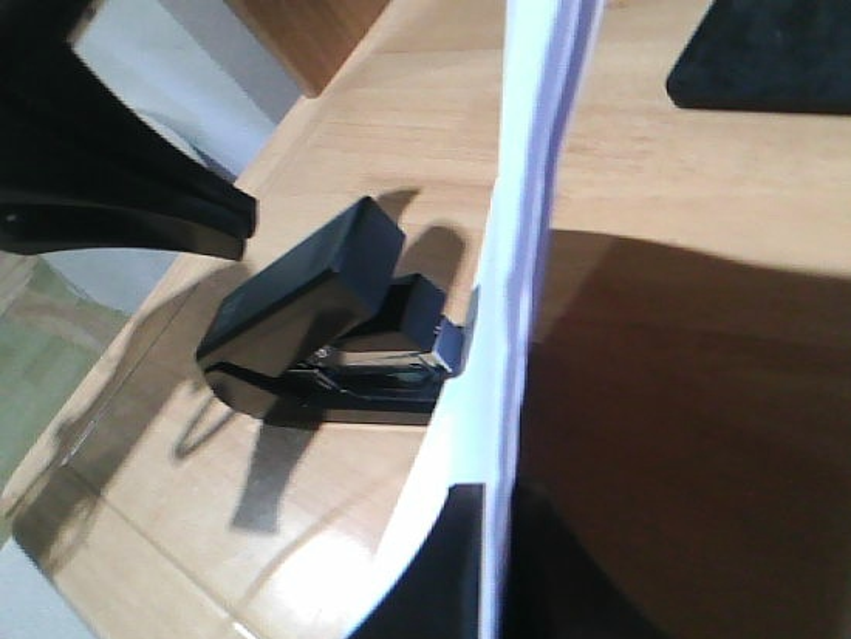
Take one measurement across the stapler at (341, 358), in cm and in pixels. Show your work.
True size ≈ 7.5 cm
Opposite edges: (273, 264), (388, 423)
Size in pixels = √((388 - 273)² + (423 - 264)²) = 196 px
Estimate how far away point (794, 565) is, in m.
0.20
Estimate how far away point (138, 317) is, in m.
0.46
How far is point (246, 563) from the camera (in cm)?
30.4
